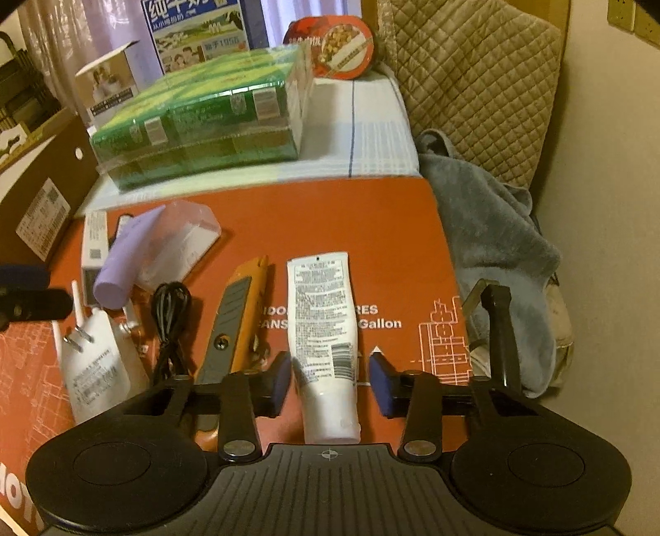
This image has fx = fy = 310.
Q: How much more distant than pixel (118, 125) is pixel (574, 194) in cm? Return JSON.
A: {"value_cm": 27.4}
Q: How much more distant than pixel (313, 440) is pixel (291, 27) in cm? Return JSON.
A: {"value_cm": 33.2}
Q: Looking at this photo, what's the depth of pixel (543, 118) in cm? Return JSON.
A: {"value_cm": 51.1}
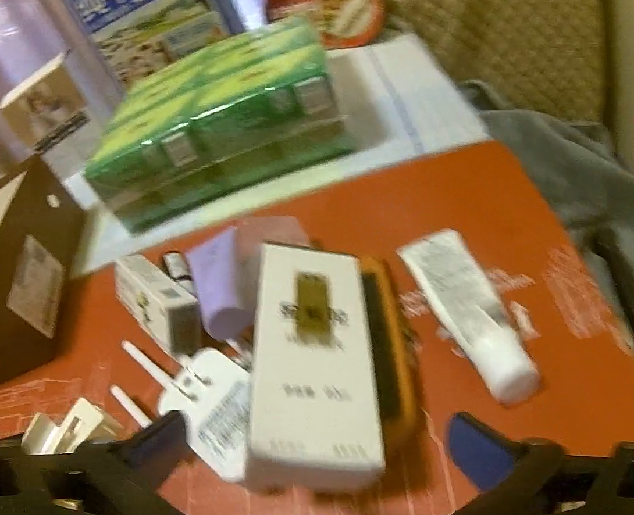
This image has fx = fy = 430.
Q: How much more distant than pixel (102, 487) is pixel (584, 176) in cm? Return JSON.
A: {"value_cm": 51.0}
Q: How much more distant than pixel (487, 509) is pixel (156, 475) in cm? Return JSON.
A: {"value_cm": 3.6}
Q: Looking at this photo, what's the depth of pixel (618, 80) in cm? Return JSON.
A: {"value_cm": 69.5}
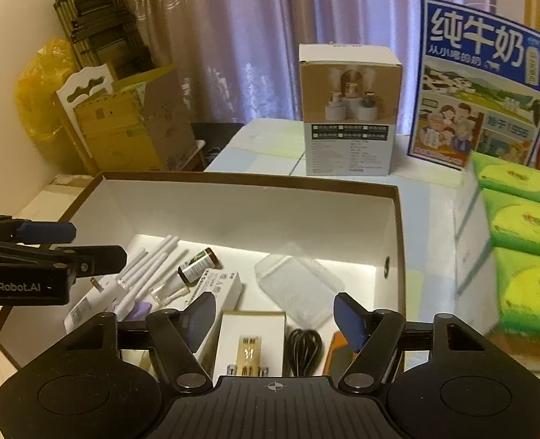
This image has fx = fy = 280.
Q: How much more distant than pixel (364, 274) is pixel (393, 4) in cm? Return JSON.
A: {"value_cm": 55.4}
Q: How much more distant than pixel (445, 304) is pixel (267, 101) in cm? Return JSON.
A: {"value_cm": 122.2}
Q: Looking at this photo, what's the depth of pixel (52, 332) in cm? Return JSON.
A: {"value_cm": 24.4}
